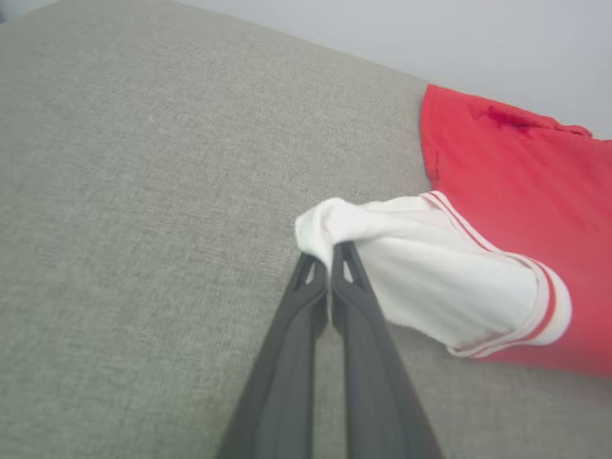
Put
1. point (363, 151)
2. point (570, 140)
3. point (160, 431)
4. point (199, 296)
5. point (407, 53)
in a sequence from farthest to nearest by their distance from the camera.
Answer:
1. point (407, 53)
2. point (570, 140)
3. point (363, 151)
4. point (199, 296)
5. point (160, 431)

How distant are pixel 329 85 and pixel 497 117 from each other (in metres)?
0.19

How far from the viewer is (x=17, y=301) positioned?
145 millimetres

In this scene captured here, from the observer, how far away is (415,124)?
0.935 feet

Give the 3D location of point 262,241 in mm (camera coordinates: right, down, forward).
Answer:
(-24, 7, 179)

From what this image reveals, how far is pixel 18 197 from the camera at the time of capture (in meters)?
0.17

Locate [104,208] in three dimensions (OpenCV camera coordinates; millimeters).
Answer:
(-107, -11, 176)

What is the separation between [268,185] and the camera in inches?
7.97

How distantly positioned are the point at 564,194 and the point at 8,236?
390 millimetres

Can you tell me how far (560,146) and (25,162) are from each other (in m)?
0.44

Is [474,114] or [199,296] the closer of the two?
[199,296]

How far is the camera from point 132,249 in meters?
0.17

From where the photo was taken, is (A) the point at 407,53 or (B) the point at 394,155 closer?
(B) the point at 394,155

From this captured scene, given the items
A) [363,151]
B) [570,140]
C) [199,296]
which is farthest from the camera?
[570,140]

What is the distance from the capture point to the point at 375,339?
0.07 metres

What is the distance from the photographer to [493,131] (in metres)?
0.30

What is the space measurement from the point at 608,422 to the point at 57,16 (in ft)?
1.78

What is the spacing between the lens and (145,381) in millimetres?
137

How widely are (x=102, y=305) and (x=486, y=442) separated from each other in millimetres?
192

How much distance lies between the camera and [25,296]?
0.480 ft

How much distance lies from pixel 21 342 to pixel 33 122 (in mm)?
143

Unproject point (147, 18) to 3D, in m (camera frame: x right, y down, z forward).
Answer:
(-0.165, -0.220, 0.327)

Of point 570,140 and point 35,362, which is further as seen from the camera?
point 570,140
